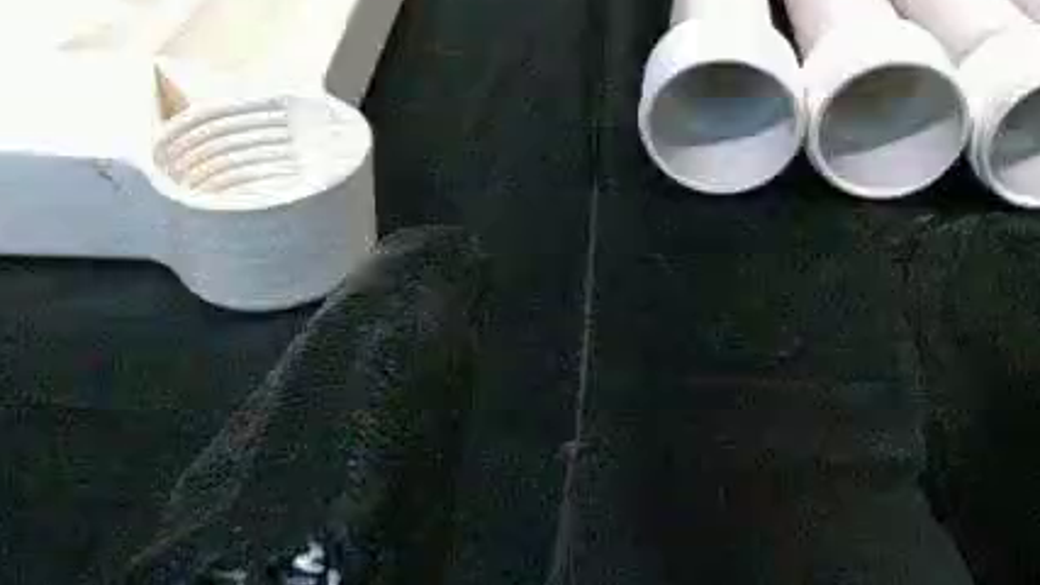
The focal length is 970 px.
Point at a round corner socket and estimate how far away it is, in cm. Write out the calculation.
Location: (724, 120)
Opposite edges: (722, 23), (722, 193)
Size in the image = 193 - 23 = 170 px
Physical size ≈ 5.8 cm
Distance = focal length · physical size / size in the image = 970 · 5.8 / 170 = 33.1 cm
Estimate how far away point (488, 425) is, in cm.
24.9
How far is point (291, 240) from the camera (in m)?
0.256
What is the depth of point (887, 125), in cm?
32.7
